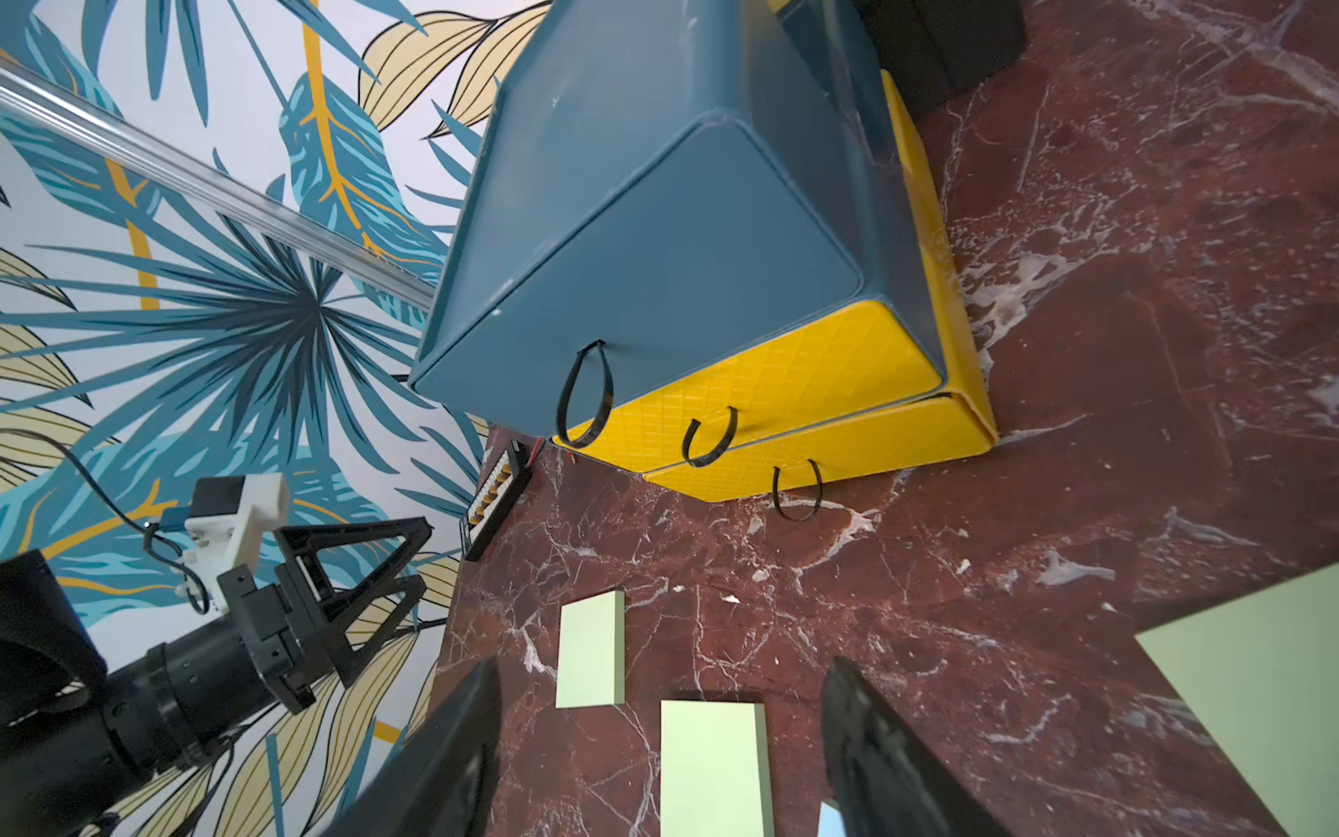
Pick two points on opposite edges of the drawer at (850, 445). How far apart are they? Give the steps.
Physical size ≈ 18.6 cm
Opposite edges: (659, 484), (979, 420)
Size in pixels = √((979 − 659)² + (484 − 420)²) = 326 px
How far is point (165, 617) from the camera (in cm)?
50.5
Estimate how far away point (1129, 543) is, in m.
0.195
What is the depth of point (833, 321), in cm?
16.0
